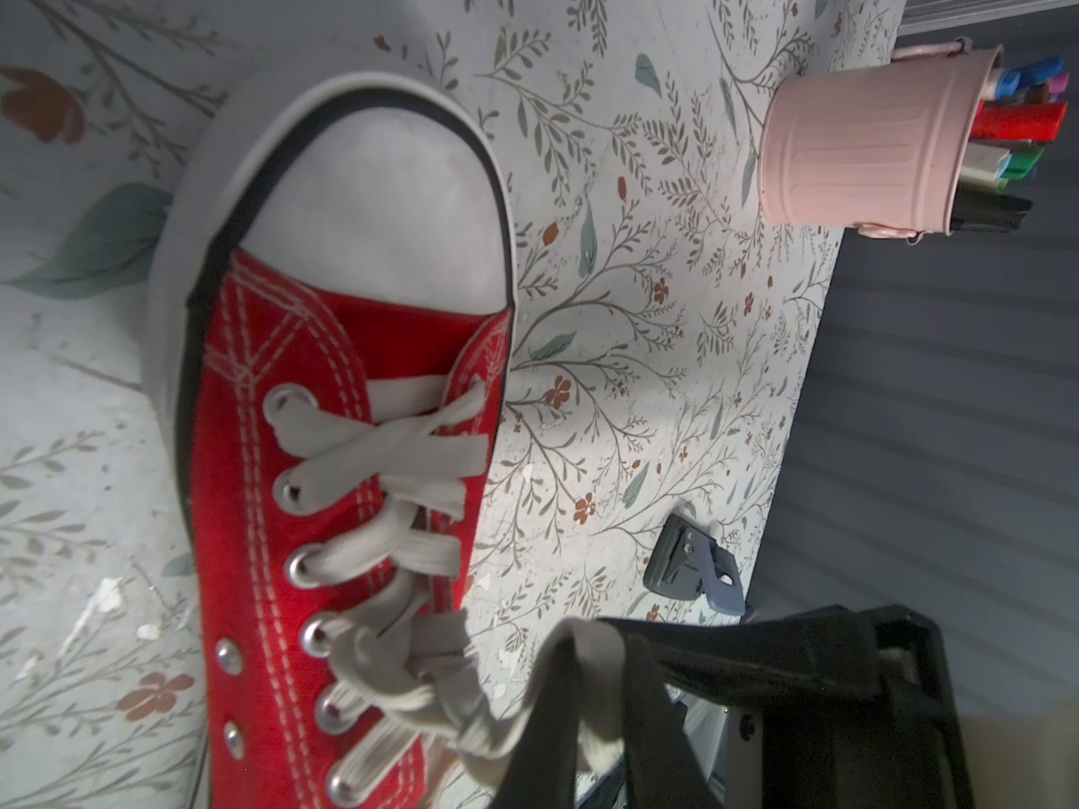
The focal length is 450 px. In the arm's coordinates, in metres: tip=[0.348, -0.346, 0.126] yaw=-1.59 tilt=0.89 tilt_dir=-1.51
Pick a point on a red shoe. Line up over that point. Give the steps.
Red shoe: pixel (332, 313)
Spot straight below the gripper: (598, 661)
Error right in the image: about -0.015 m
Error up in the image: about 0.063 m
Image right, in the arm's axes = (cos(yaw), sin(yaw)) = (cos(-1.59), sin(-1.59)) = (-0.019, -1.000)
Image up, in the arm's axes = (-sin(yaw), cos(yaw)) = (1.000, -0.019)
Move = error right * image right + error up * image up = -0.015 * (-0.019, -1.000) + 0.063 * (1.000, -0.019) = (0.063, 0.014) m
New position = tip + move = (0.348, -0.346) + (0.063, 0.014) = (0.411, -0.332) m
Length of the move = sqrt(0.063^2 + 0.014^2) = 0.065 m
Lined up already (within 0.02 m)? 0.065 >= 0.02, so no
